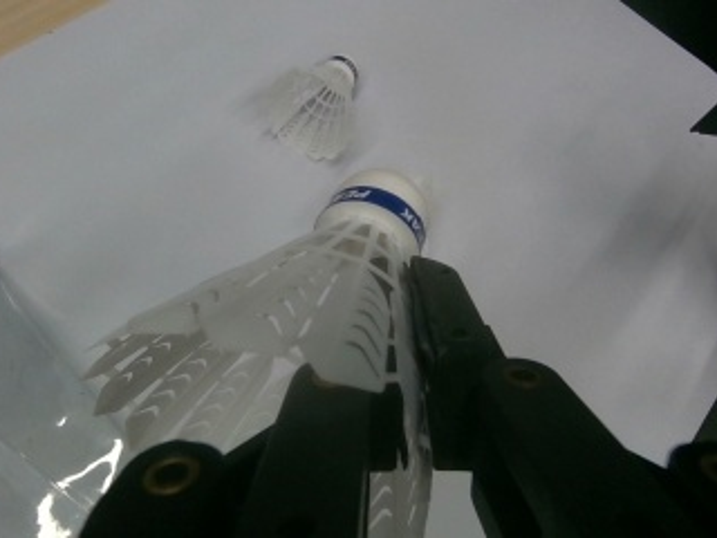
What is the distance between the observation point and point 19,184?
0.29 metres

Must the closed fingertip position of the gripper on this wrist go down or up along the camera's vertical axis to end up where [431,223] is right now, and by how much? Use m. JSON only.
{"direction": "up", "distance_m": 0.039}

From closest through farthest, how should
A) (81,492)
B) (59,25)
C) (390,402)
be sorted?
(390,402) → (81,492) → (59,25)

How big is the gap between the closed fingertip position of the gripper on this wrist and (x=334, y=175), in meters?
0.23

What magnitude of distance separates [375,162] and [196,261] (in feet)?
0.46

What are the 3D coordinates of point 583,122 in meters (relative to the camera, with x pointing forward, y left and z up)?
(0.388, -0.179, 0.117)

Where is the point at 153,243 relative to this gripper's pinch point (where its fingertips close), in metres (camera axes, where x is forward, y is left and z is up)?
(0.184, 0.134, 0.023)

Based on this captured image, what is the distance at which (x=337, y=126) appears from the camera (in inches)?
13.47

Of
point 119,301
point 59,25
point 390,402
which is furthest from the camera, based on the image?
point 59,25

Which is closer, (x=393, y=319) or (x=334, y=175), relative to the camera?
(x=393, y=319)

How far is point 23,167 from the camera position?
298 mm

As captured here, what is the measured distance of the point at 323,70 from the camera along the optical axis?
0.33 m

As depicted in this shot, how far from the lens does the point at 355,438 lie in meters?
0.06

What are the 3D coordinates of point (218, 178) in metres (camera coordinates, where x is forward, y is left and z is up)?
(0.319, 0.092, 0.060)

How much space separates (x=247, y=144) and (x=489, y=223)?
0.579ft

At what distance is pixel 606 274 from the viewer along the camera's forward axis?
345 millimetres

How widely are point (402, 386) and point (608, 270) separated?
315mm

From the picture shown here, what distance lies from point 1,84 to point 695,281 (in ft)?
1.64

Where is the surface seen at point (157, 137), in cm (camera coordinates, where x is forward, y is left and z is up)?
(32.2, 13.4, 8.7)

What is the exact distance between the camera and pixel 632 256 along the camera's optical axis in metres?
0.35

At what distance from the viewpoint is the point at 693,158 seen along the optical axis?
393 mm

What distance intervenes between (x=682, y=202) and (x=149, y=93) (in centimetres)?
40.3

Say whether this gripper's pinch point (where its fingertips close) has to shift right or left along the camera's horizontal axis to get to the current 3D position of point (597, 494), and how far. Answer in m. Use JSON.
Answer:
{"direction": "right", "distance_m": 0.016}

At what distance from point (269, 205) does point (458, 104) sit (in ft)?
0.55

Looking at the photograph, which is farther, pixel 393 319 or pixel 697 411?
pixel 697 411

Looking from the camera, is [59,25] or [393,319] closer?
[393,319]

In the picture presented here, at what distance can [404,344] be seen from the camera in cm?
8.9
